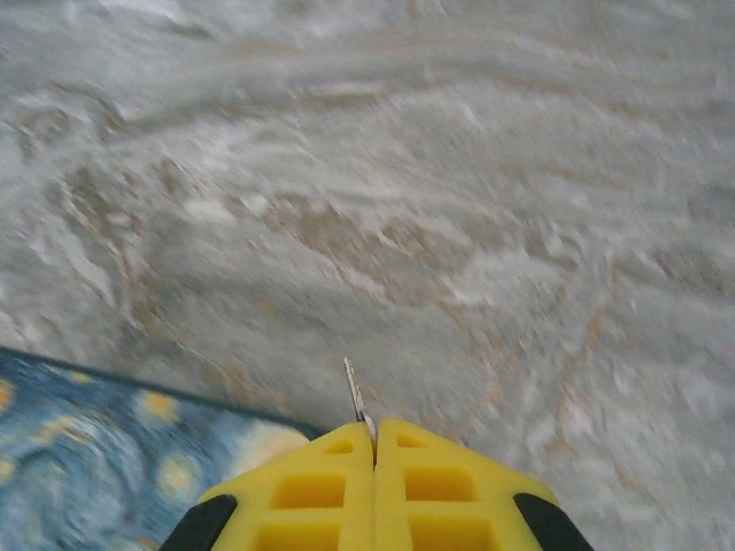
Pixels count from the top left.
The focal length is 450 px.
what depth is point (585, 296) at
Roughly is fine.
8 inches

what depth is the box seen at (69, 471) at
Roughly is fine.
6 inches

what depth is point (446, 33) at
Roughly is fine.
11 inches

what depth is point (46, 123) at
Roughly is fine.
13 inches

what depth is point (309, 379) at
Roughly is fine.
9 inches

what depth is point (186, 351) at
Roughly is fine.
9 inches

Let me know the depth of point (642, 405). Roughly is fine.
7 inches

